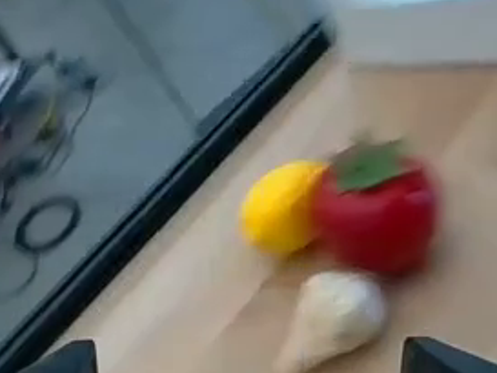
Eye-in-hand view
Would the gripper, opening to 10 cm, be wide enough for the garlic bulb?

Yes.

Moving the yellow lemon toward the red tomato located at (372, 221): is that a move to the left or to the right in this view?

Right.

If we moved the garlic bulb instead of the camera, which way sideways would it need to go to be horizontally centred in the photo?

Left.

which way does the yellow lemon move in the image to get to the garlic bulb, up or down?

Down.

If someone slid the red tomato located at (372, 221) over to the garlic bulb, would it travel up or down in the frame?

Down.

